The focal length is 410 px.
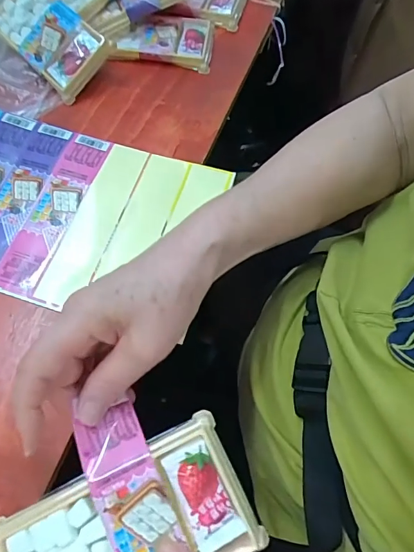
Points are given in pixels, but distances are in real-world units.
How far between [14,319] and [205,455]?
0.184 metres

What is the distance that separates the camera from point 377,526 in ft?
0.786

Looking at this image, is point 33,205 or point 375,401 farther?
point 33,205

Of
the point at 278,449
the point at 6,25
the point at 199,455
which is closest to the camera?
the point at 199,455

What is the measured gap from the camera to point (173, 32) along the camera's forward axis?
443mm

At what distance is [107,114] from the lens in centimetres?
41.3

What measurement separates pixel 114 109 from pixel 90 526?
369mm

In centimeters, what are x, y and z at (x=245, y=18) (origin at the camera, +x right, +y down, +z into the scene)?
(4.8, -32.3, 49.6)

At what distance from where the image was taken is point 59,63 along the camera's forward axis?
1.308 feet

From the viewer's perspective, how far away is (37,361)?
216 mm

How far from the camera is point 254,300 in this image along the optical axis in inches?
24.34

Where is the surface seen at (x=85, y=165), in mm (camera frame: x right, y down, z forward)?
(-116, -105, 376)

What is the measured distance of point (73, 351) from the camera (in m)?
0.224

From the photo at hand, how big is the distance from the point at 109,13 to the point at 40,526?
476 mm

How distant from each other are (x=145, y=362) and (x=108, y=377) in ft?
0.075

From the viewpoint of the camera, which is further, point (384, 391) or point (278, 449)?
point (278, 449)

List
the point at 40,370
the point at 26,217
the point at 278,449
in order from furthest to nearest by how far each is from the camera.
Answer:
the point at 26,217 > the point at 278,449 > the point at 40,370

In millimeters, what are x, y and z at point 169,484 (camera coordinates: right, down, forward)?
(-22, 118, 235)

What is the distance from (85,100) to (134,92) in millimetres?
53

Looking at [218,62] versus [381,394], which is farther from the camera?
[218,62]

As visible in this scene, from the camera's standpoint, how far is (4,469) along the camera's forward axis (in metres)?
0.273

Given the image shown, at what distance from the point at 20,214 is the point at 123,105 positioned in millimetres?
162

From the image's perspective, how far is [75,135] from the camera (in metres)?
0.389
